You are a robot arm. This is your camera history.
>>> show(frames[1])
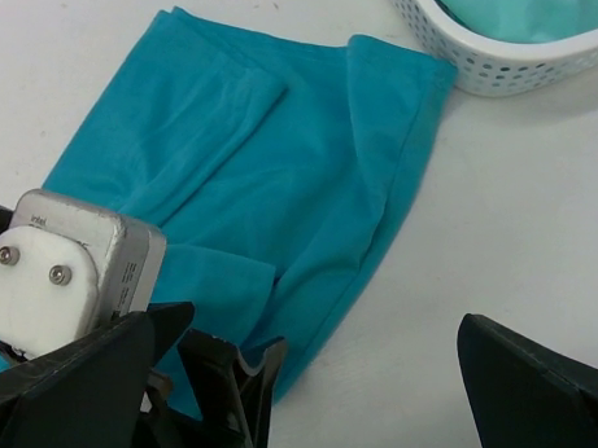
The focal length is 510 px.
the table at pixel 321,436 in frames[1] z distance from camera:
13 inches
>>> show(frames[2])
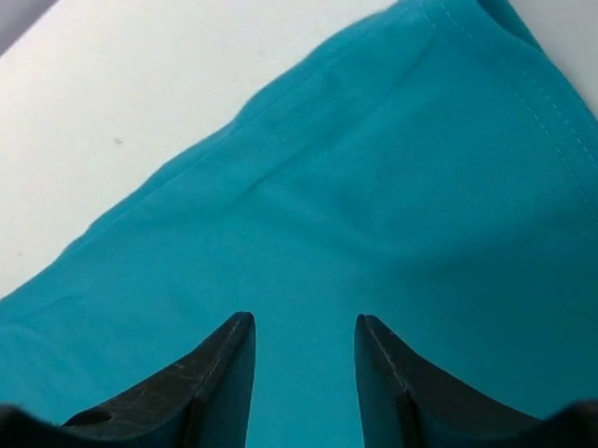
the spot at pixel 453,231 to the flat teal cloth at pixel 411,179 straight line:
1 inch
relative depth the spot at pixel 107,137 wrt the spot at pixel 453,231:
3 inches
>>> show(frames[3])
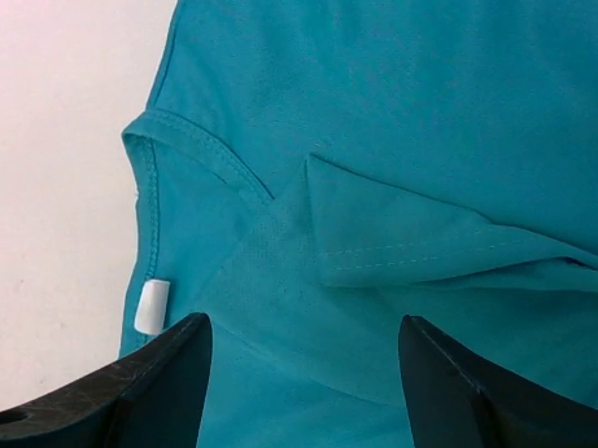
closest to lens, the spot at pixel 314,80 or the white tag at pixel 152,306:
the spot at pixel 314,80
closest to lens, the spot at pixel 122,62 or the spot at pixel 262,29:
the spot at pixel 262,29
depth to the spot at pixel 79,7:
10 inches
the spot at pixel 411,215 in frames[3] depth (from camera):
8 inches
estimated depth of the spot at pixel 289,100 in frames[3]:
8 inches
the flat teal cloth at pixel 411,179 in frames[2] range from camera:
8 inches
